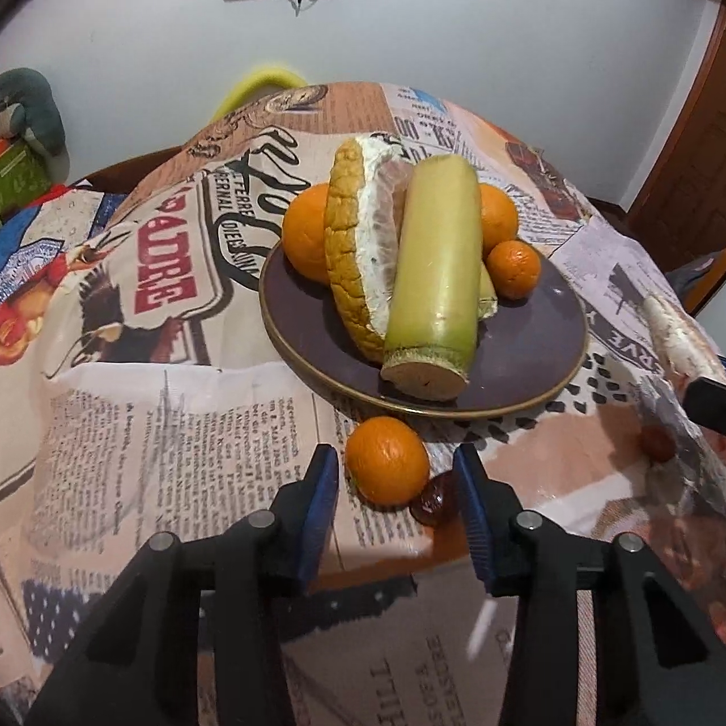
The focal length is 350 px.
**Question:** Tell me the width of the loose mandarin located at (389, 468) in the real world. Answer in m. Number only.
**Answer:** 0.029

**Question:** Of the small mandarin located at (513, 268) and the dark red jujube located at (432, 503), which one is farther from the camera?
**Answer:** small mandarin

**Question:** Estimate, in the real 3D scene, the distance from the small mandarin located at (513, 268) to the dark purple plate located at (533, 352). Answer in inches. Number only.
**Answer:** 2.1

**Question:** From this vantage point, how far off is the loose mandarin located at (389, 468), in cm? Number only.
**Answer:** 11.5

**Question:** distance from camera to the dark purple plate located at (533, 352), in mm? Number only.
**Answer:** 180

